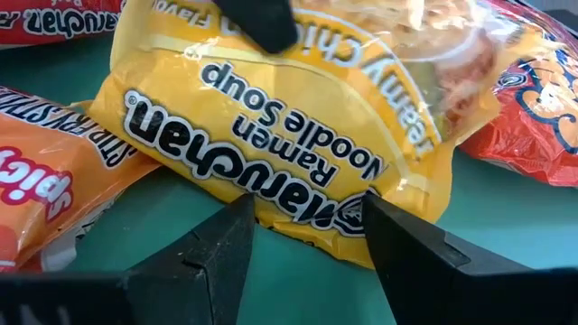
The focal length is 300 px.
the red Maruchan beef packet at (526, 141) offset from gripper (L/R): 89 mm right.
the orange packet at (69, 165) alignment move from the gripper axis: 75 mm left, then 25 mm up.
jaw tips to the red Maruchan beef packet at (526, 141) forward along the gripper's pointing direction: 21 mm.
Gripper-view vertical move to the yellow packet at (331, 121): Up.
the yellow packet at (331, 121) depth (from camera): 97 mm.
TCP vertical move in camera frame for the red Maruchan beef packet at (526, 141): Up.
